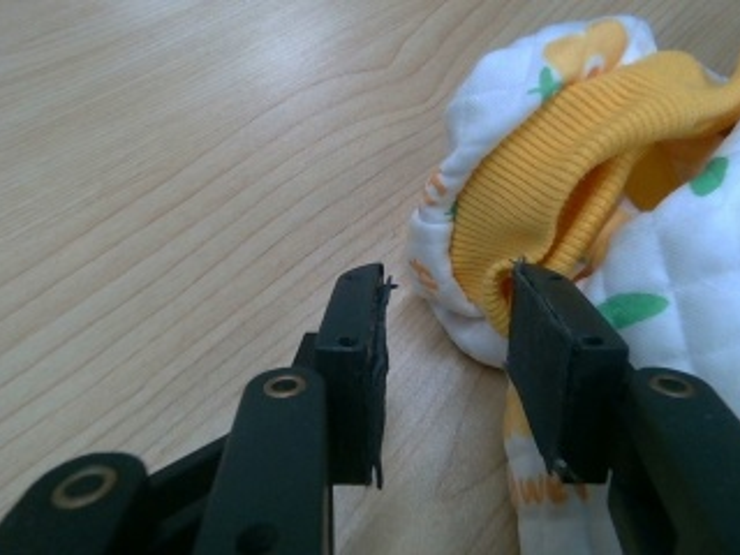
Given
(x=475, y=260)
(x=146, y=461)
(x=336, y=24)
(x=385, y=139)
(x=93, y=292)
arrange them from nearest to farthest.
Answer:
(x=475, y=260) → (x=146, y=461) → (x=93, y=292) → (x=385, y=139) → (x=336, y=24)

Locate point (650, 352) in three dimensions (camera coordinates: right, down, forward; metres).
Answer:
(0.042, 0.011, 0.073)

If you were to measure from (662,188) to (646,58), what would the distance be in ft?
0.076

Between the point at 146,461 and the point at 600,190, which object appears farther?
the point at 146,461

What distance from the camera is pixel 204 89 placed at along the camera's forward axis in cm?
19.6

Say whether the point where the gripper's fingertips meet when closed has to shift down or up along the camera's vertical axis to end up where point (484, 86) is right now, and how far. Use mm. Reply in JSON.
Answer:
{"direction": "up", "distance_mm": 41}

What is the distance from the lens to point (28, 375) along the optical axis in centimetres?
14.0

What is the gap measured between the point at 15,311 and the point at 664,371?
165mm

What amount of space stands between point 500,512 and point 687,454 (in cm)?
7.7

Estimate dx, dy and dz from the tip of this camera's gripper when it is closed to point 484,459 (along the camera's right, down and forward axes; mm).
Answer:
(13, 38, 12)

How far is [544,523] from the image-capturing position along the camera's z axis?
85mm

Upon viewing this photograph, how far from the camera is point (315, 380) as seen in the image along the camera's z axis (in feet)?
0.232

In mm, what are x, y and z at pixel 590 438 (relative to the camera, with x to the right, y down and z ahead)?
(32, 23, 71)

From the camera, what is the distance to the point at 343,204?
16.6cm

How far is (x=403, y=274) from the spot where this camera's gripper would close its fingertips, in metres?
0.041

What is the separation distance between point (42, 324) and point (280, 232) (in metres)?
0.072

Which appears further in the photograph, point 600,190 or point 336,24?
point 336,24

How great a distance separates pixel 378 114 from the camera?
187mm

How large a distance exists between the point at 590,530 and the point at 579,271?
0.044 meters

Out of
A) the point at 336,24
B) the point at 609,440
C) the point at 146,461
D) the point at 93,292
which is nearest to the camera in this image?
the point at 609,440

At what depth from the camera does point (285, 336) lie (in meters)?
0.143

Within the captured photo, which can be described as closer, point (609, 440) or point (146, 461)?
point (609, 440)

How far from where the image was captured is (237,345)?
0.142 metres

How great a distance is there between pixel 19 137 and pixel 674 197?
0.207 m

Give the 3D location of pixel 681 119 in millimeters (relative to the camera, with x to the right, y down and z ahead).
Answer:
(51, -26, 79)

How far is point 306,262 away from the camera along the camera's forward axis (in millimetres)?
155

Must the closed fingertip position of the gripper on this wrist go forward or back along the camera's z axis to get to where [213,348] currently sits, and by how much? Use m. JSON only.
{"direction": "forward", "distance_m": 0.029}
